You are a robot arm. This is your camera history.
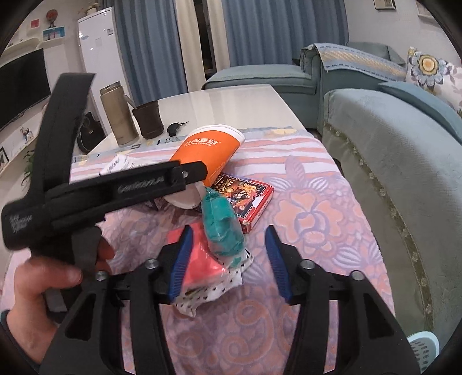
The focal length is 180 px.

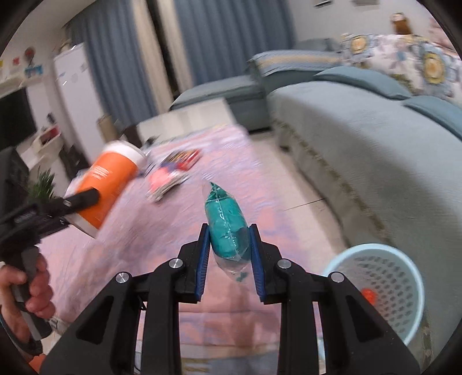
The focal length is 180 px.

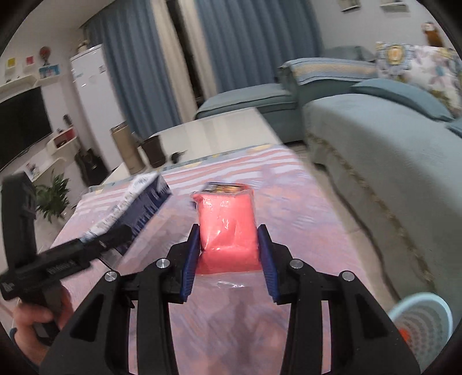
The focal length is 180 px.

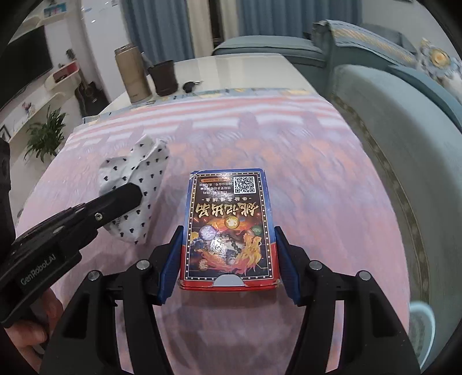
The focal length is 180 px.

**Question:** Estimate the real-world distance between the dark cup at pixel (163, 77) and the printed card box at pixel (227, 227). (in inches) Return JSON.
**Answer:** {"value_in": 17.8}

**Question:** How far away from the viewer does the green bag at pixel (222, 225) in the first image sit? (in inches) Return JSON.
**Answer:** {"value_in": 5.3}

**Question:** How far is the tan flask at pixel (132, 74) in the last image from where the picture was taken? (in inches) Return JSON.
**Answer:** {"value_in": 13.9}

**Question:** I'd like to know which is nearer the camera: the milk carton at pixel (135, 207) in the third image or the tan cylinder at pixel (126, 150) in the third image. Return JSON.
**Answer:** {"value": "milk carton"}

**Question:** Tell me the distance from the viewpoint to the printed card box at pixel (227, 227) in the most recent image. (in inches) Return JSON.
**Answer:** {"value_in": 4.3}

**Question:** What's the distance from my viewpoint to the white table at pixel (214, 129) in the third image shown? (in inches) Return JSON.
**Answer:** {"value_in": 29.4}

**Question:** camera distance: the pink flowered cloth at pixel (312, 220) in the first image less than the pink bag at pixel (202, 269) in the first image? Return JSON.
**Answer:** {"value": false}

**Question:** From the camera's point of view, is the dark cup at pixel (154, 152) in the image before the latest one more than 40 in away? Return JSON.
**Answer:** {"value": false}

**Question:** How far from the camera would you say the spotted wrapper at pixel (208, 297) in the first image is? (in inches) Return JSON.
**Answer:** {"value_in": 4.6}

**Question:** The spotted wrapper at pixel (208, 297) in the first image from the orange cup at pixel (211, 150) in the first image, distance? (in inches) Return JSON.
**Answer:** {"value_in": 6.0}

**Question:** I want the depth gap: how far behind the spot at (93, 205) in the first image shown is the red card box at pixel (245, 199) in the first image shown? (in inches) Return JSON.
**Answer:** {"value_in": 4.8}

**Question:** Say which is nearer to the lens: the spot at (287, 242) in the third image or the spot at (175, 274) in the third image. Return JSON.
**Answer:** {"value": "spot at (175, 274) in the third image"}

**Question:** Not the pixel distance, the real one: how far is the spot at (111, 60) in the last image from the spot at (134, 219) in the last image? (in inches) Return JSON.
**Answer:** {"value_in": 86.3}

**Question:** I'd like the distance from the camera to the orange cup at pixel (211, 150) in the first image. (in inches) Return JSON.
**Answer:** {"value_in": 7.9}

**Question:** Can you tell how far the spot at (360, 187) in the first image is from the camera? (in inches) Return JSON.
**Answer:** {"value_in": 22.3}

